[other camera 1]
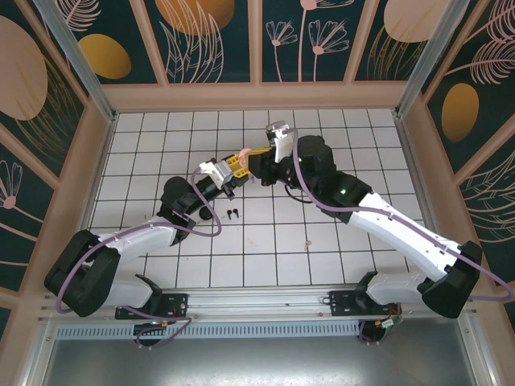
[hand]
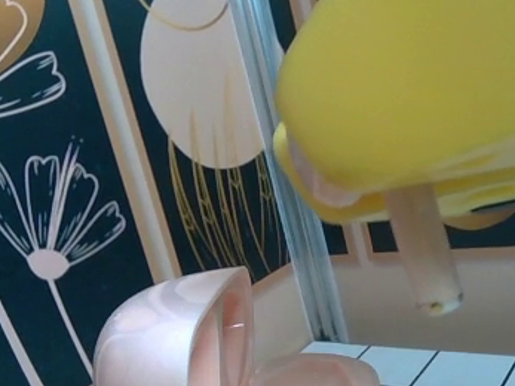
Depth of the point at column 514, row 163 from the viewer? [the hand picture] 2.4 inches
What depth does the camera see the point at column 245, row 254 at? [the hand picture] 31.7 inches
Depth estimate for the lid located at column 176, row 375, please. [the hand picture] 2.4 inches
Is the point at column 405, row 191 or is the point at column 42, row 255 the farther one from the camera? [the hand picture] the point at column 42, row 255
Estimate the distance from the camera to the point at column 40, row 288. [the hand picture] 22.9 inches
